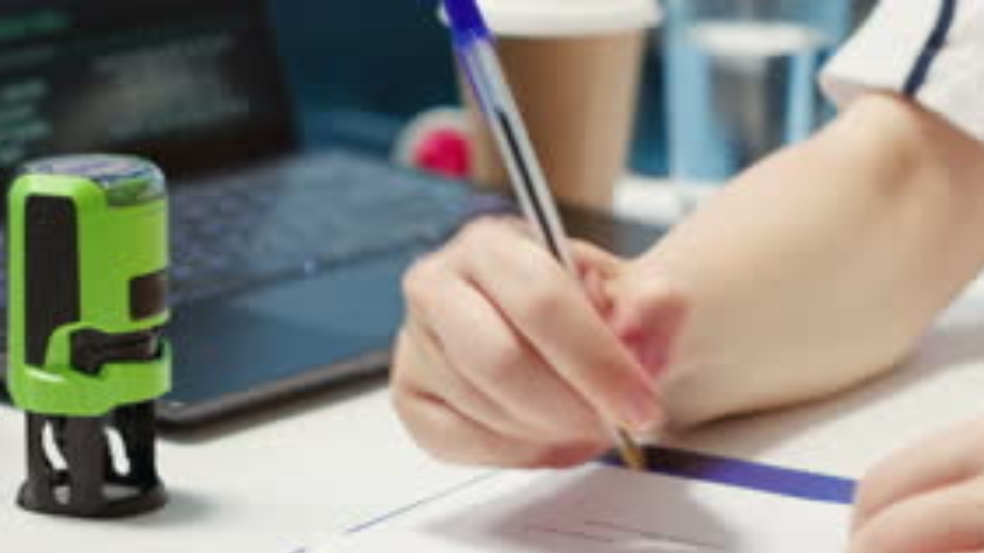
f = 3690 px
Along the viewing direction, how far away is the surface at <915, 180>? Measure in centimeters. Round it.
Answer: 115 cm
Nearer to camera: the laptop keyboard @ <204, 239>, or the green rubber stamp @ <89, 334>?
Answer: the green rubber stamp
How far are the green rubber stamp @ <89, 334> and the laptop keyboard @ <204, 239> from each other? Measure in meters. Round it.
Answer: 0.25 m
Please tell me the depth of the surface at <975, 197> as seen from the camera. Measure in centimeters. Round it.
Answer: 117 cm
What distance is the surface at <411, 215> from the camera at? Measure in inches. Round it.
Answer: 50 in
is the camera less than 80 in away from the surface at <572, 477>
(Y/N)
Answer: Y
